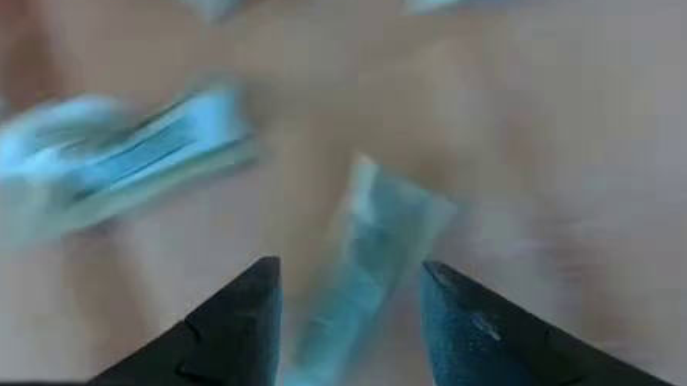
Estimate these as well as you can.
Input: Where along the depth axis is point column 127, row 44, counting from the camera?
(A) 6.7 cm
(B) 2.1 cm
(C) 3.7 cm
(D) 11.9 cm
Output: (D) 11.9 cm
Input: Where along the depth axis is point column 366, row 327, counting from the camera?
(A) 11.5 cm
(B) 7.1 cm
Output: (A) 11.5 cm
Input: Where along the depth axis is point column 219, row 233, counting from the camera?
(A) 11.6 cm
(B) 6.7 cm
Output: (A) 11.6 cm
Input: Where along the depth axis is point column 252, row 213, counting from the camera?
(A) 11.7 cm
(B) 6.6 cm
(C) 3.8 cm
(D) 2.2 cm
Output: (A) 11.7 cm
